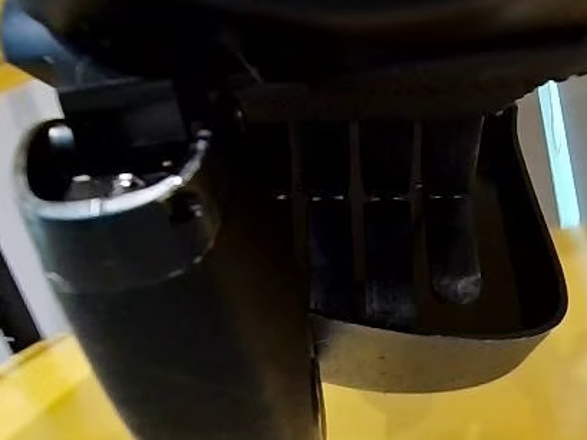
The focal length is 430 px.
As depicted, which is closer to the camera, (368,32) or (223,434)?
(368,32)

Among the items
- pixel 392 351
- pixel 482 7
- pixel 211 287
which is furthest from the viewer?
pixel 392 351

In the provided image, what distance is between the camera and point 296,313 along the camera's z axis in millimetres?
82

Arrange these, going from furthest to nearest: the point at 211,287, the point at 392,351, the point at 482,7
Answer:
the point at 392,351 → the point at 211,287 → the point at 482,7

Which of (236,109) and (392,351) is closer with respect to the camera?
(236,109)

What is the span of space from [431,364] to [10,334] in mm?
809

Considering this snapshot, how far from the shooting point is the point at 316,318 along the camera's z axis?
91 mm

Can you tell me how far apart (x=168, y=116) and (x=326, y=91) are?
0.075ft

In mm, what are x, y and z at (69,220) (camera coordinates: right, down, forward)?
(-27, 0, 57)

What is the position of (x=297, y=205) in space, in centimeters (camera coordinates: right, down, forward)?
(0.1, -0.4, 11.9)

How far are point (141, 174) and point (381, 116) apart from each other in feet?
0.128

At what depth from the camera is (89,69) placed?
0.210 feet

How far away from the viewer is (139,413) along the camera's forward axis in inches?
2.92

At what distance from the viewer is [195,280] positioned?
0.066 meters

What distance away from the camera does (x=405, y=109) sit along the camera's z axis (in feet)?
0.232

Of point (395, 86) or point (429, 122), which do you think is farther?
point (429, 122)

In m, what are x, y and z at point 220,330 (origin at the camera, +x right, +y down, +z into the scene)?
(-0.011, 0.018, 0.071)

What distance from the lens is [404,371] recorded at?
0.326 feet

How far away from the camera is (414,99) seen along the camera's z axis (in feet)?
0.220

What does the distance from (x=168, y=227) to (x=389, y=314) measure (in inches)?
2.44

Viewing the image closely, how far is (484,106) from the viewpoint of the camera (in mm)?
71

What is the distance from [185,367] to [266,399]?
17mm
